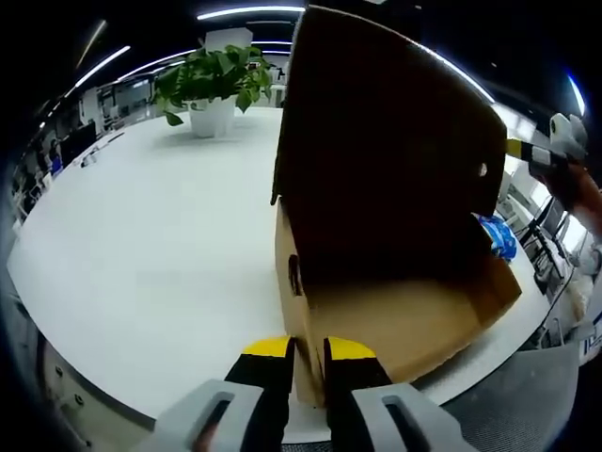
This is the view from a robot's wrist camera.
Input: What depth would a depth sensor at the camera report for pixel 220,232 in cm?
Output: approx. 24.4 centimeters
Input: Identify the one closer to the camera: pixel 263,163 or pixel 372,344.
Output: pixel 372,344
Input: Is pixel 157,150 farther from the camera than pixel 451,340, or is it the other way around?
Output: pixel 157,150
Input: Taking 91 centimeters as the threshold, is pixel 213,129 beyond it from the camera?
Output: nope
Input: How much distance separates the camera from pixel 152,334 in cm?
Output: approx. 13.9 centimeters
